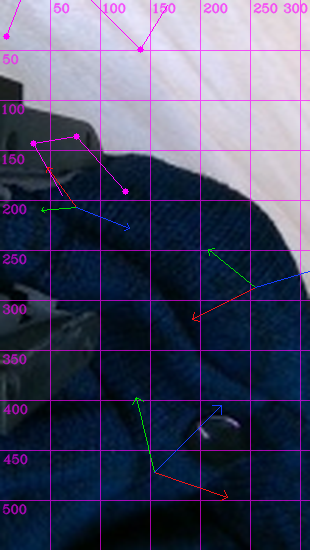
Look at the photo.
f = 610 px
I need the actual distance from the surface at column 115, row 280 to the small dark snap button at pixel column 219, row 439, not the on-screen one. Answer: around 1.3 inches
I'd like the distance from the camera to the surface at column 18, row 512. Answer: around 3.9 inches
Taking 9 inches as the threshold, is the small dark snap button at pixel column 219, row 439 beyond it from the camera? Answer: no
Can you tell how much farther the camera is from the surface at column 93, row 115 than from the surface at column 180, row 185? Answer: around 1.9 inches
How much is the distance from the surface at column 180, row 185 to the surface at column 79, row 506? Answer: around 2.1 inches
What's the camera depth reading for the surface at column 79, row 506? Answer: around 4.0 inches
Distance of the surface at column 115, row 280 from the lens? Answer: around 3.5 inches
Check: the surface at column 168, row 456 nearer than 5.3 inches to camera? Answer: yes
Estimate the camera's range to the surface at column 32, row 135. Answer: around 3.2 inches
